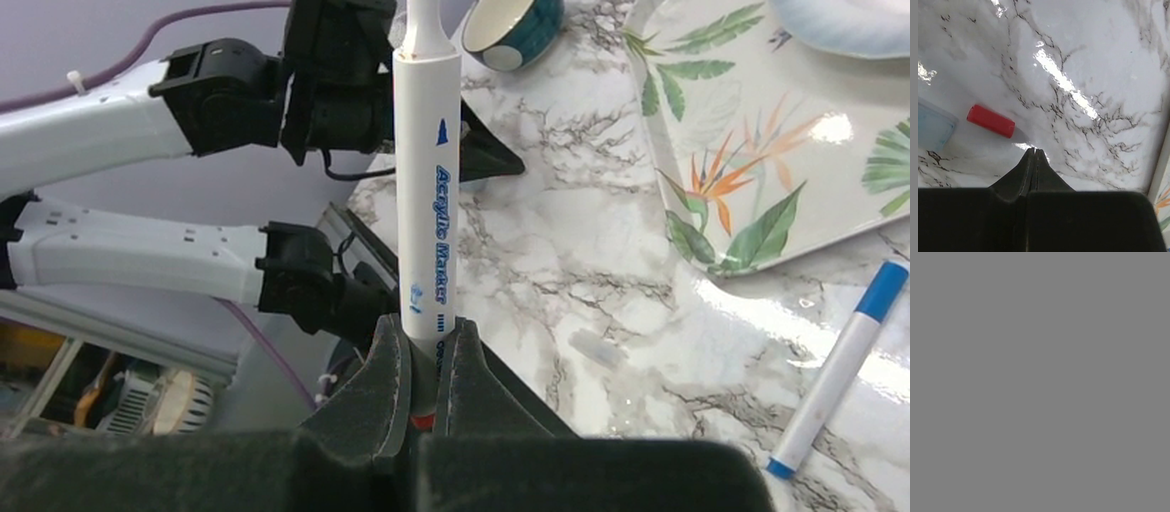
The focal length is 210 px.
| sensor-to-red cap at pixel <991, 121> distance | 13.4 cm |
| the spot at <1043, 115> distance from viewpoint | 15.3 cm |
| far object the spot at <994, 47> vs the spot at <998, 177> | the spot at <998, 177> |
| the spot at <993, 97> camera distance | 13.6 cm |
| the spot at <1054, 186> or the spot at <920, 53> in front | the spot at <1054, 186> |
